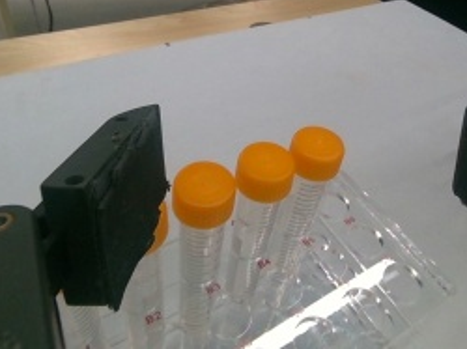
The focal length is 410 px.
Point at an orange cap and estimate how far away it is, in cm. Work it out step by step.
Location: (204, 185)
Edge pixels: (203, 163), (203, 228)
Apparent size = 228 - 163 = 65 px
Actual size ≈ 2.1 cm
Depth = focal length · actual size / apparent size = 410 · 2.1 / 65 = 13.2 cm
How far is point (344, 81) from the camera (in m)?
0.43
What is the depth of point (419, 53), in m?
0.50
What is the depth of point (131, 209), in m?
0.08
